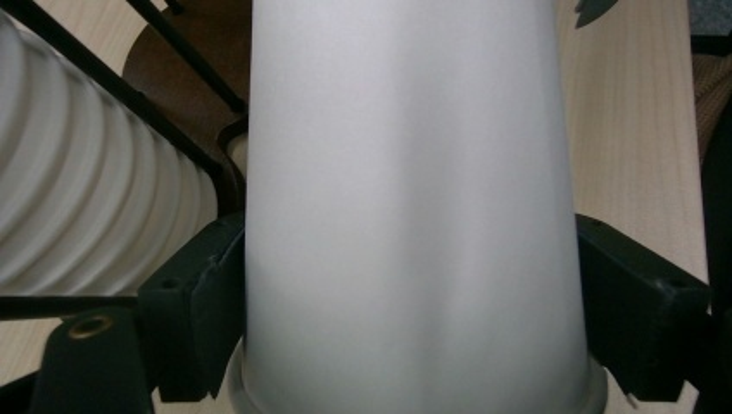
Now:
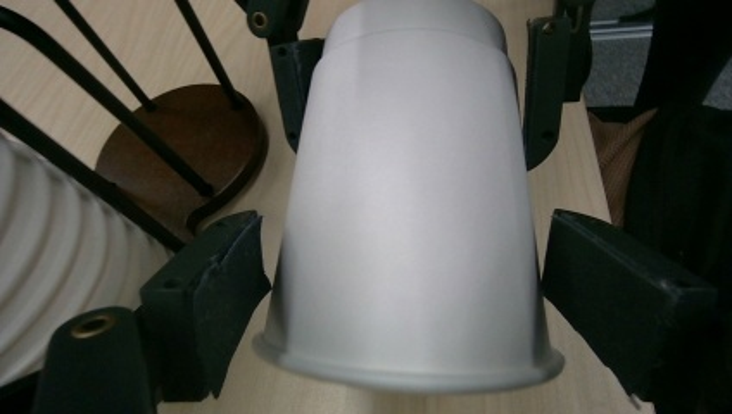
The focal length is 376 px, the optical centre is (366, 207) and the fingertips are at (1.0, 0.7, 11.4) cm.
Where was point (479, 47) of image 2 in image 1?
out of view
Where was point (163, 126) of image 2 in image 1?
[192, 31]
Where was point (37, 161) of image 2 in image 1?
[52, 55]
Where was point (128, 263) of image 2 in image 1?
[157, 178]
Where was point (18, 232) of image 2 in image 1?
[36, 134]
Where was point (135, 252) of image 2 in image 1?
[164, 167]
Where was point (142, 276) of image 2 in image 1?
[170, 197]
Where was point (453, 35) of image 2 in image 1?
out of view
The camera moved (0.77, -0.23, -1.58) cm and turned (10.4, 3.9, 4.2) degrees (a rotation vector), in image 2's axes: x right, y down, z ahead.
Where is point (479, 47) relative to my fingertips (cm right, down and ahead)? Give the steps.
Match in image 1: out of view, so can't triangulate
Depth: about 9.5 cm
Right of the camera = (x - centre x) * depth / focal length = (479 - 366) * 9.5 / 376 = 2.9 cm
Down from the camera = (y - centre y) * depth / focal length = (47 - 207) * 9.5 / 376 = -4.0 cm
Offset = (right, down, depth) - fingertips = (2.9, -4.0, 9.5) - (1.0, 0.7, 11.4) = (1.9, -4.7, -1.9) cm
Between the fingers? no
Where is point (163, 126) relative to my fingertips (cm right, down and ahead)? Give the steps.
Match in image 1: (192, 31)
Lens distortion: small
With the camera's turn undone = (192, 31) rotated by (-10.4, -3.9, -4.2) degrees = (162, 117)
Shift in y = 117 - 126 = -9 px, too small to triangulate
Depth: about 24.4 cm
Right of the camera = (x - centre x) * depth / focal length = (163 - 366) * 24.4 / 376 = -13.2 cm
Down from the camera = (y - centre y) * depth / focal length = (126 - 207) * 24.4 / 376 = -5.3 cm
Offset = (right, down, depth) - fingertips = (-13.2, -5.3, 24.4) - (1.0, 0.7, 11.4) = (-14.2, -6.0, 13.0) cm
Between the fingers? no
